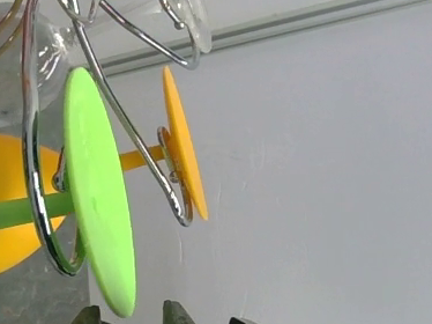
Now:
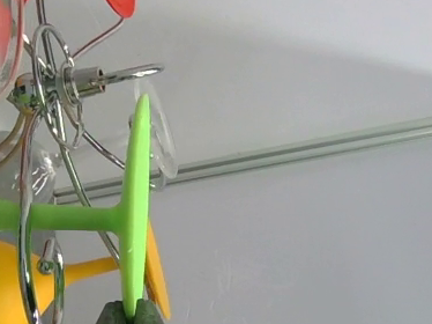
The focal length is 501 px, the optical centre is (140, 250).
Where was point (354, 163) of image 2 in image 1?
[409, 21]
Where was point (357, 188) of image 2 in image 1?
[410, 50]
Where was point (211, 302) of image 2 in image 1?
[244, 183]
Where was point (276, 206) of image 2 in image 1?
[317, 75]
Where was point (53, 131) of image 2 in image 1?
[62, 1]
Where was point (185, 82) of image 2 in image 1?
out of view
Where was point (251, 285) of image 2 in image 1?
[286, 164]
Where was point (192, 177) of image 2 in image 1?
[223, 45]
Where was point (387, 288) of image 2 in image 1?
out of view
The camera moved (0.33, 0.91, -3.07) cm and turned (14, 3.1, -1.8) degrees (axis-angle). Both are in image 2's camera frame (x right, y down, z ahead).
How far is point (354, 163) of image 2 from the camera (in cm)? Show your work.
Match in image 1: (409, 21)
Lens distortion: small
With the camera's turn undone = (409, 21) rotated by (-14, -3.1, 1.8) degrees = (362, 168)
Shift in x = 362 − 354 = 8 px, too small to triangulate
Depth ≈ 90.9 cm
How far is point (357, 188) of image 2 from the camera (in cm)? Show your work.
Match in image 1: (410, 50)
Lens distortion: small
With the camera's turn undone = (410, 50) rotated by (-14, -3.1, 1.8) degrees = (365, 192)
Shift in x = 365 − 357 = 8 px, too small to triangulate
Depth ≈ 89.3 cm
